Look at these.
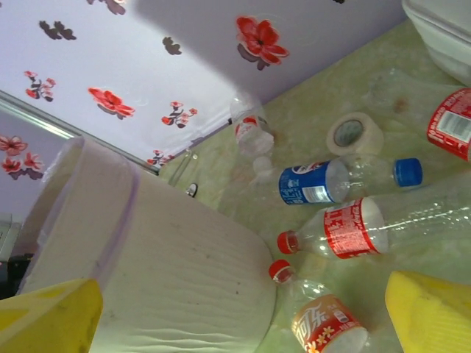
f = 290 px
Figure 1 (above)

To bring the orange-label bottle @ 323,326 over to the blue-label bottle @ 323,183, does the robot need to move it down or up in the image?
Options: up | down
up

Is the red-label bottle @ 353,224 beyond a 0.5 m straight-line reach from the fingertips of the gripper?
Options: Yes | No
No

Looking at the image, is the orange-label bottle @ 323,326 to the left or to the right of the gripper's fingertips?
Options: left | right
right

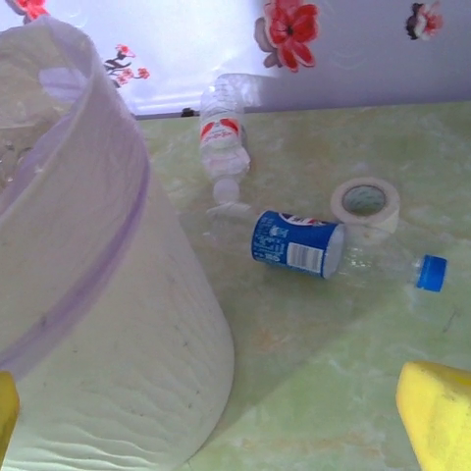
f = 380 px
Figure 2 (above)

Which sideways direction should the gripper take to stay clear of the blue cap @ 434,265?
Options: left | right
left

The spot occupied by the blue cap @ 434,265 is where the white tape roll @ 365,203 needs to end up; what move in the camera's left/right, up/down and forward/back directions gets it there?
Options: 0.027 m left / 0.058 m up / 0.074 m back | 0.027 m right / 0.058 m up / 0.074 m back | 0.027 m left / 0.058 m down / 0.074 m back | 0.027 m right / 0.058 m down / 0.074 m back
0.027 m right / 0.058 m down / 0.074 m back

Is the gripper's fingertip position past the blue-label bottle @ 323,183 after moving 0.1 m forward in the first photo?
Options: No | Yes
No

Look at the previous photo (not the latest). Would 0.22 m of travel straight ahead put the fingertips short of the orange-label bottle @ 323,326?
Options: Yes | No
No

